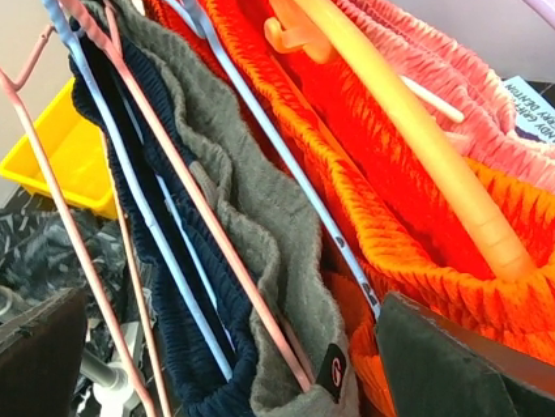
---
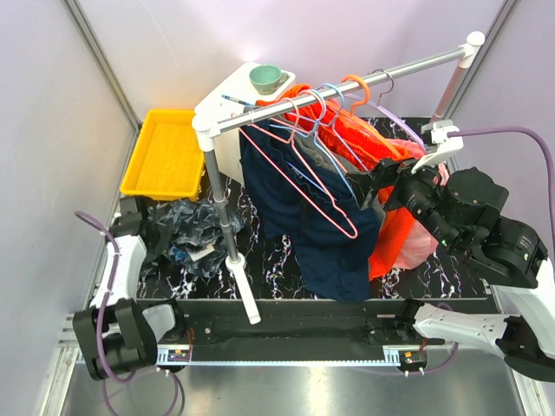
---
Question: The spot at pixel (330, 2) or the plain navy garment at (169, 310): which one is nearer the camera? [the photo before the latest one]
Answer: the spot at pixel (330, 2)

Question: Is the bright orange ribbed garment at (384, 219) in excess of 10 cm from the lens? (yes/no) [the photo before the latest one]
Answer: yes

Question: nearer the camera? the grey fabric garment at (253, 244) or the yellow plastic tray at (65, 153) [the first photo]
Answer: the grey fabric garment

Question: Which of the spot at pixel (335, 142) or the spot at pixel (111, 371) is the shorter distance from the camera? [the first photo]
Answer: the spot at pixel (335, 142)

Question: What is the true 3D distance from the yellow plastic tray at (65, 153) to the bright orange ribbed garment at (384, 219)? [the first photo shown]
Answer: approximately 81.6 cm

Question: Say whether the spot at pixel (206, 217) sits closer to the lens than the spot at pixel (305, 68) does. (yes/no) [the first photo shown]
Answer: yes

